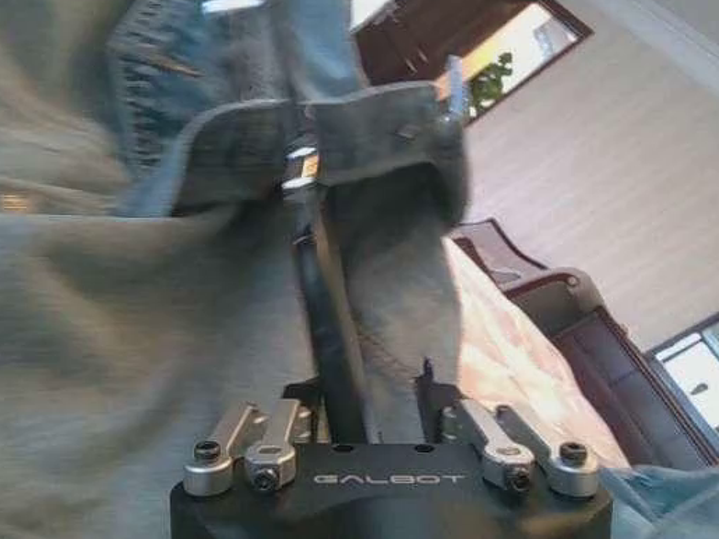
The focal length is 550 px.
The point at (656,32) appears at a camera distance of 3.94 meters.
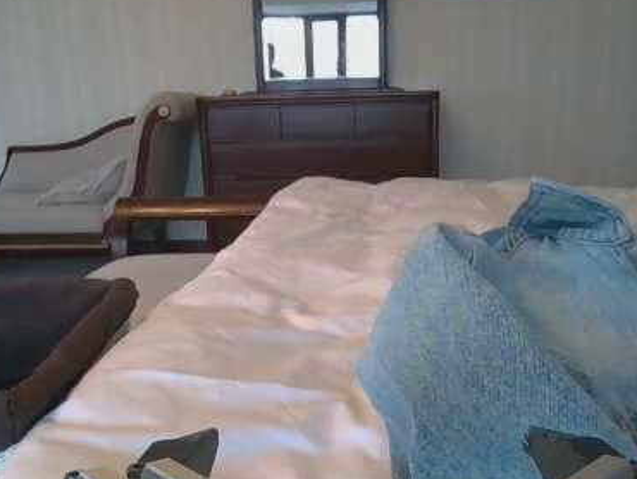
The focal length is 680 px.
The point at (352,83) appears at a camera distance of 3.67 meters.
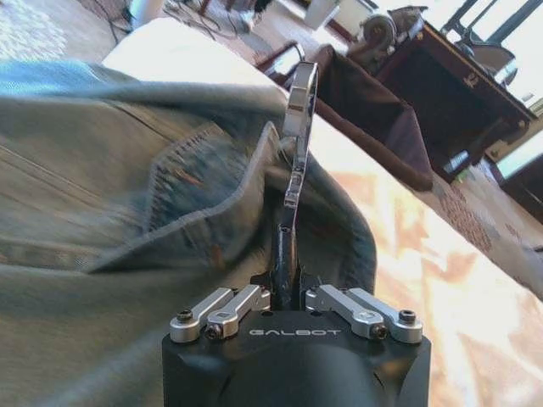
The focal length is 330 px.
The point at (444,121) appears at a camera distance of 2.85 meters.
